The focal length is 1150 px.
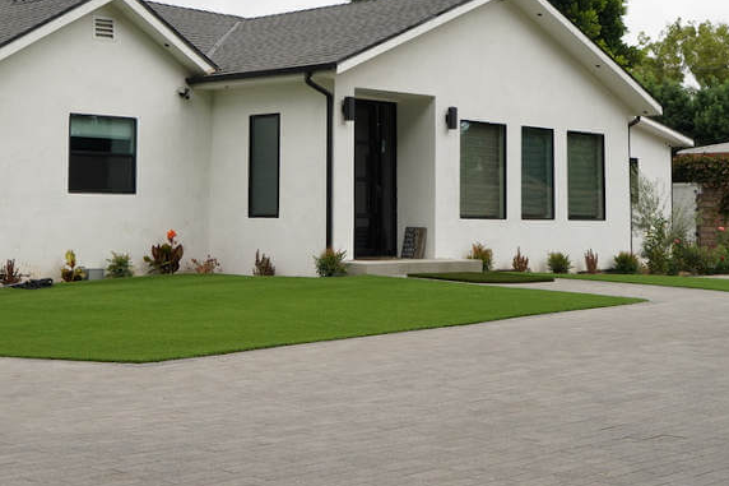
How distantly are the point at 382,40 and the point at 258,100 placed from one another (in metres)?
2.53

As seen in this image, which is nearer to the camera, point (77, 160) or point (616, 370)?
point (616, 370)

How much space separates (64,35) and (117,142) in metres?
2.04

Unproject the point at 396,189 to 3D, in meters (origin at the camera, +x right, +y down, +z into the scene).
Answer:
(0.57, -0.97, 21.02)

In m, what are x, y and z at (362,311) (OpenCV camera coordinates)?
(-0.04, 0.80, 13.75)

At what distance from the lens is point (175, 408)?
780cm

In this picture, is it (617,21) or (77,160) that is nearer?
(77,160)

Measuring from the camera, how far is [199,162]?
66.7 ft

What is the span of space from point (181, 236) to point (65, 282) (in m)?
2.57

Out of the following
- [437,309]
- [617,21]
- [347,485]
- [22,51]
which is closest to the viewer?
[347,485]

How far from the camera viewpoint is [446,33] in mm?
20618

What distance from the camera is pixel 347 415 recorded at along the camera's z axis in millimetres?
7737

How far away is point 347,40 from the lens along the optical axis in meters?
19.6

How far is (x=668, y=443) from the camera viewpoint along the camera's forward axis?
23.2 feet

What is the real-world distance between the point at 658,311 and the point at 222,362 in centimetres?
674

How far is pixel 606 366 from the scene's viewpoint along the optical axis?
10.1m

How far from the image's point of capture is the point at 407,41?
1952cm

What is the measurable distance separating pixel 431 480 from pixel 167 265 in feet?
46.1

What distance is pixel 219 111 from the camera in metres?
20.5

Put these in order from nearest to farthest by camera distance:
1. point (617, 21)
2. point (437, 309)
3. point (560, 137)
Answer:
1. point (437, 309)
2. point (560, 137)
3. point (617, 21)

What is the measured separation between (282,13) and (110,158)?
6459mm

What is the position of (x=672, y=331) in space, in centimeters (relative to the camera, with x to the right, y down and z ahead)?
(320, 90, 1272)

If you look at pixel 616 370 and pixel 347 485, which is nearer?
pixel 347 485
